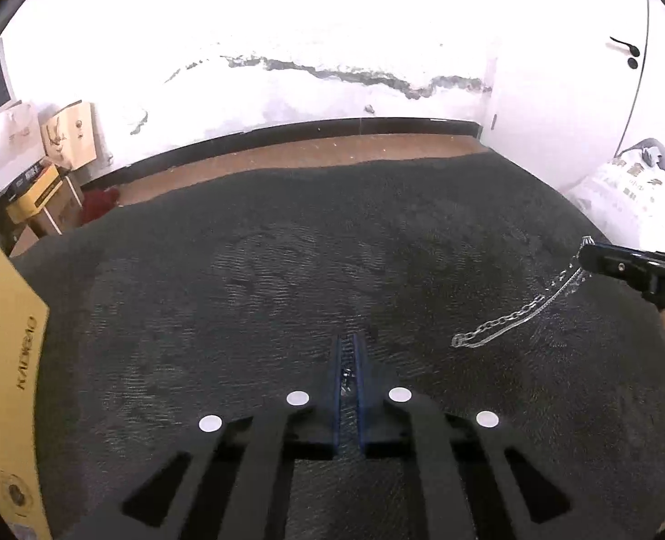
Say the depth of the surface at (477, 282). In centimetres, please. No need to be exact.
Around 20 centimetres.

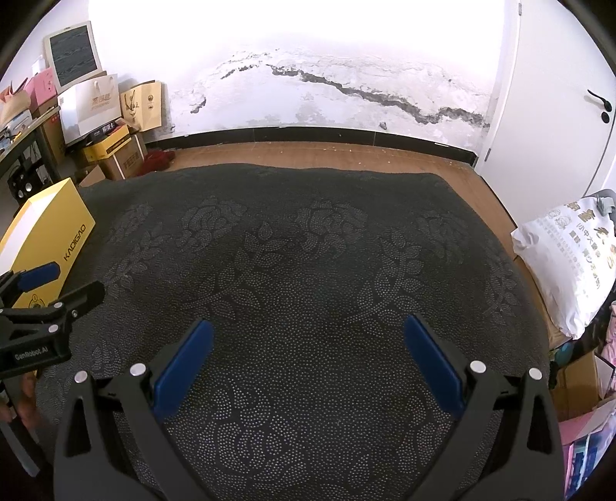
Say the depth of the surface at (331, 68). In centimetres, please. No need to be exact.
Around 106 centimetres.

